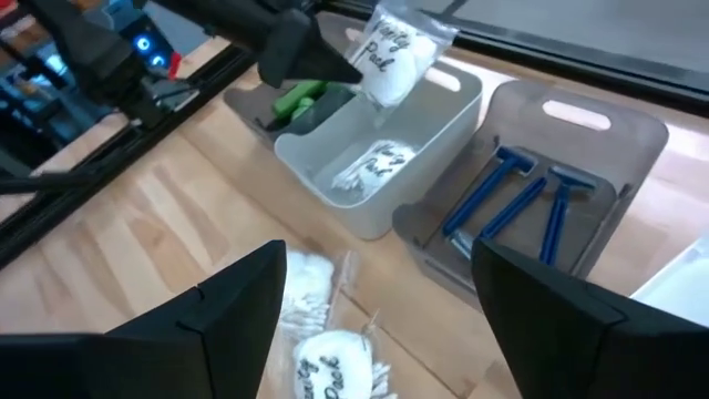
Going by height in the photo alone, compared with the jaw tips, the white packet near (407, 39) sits higher.
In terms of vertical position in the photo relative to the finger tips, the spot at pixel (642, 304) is further down.
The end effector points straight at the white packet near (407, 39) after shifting 3.9cm right and 7.6cm up.
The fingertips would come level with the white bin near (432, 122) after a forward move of 35.1cm.
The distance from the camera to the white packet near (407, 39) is 33.1cm.
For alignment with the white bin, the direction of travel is right.
